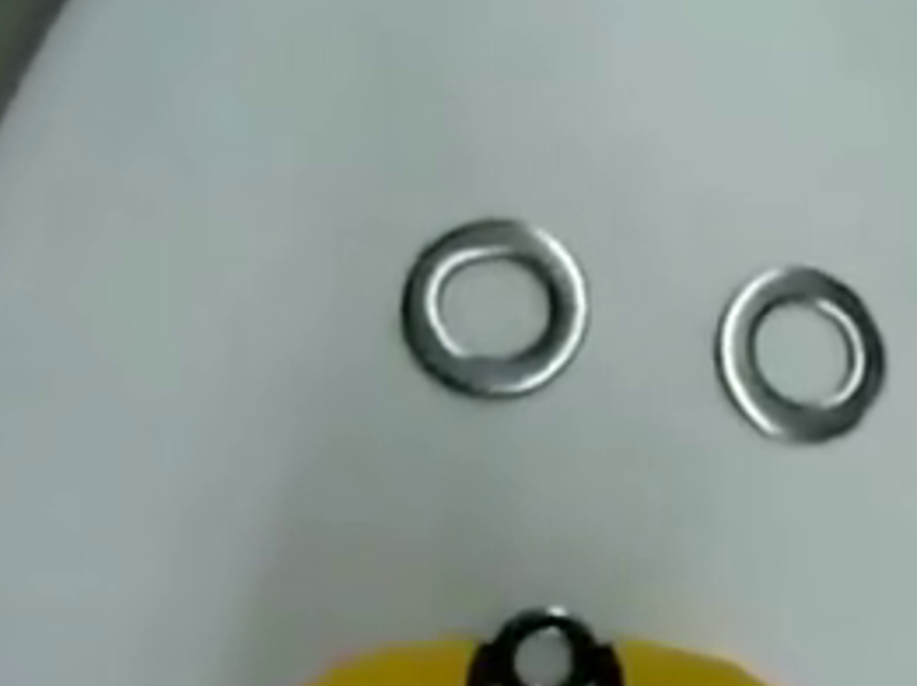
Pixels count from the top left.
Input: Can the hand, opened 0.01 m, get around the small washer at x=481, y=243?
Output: No.
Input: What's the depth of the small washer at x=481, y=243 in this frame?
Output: ~145 mm.
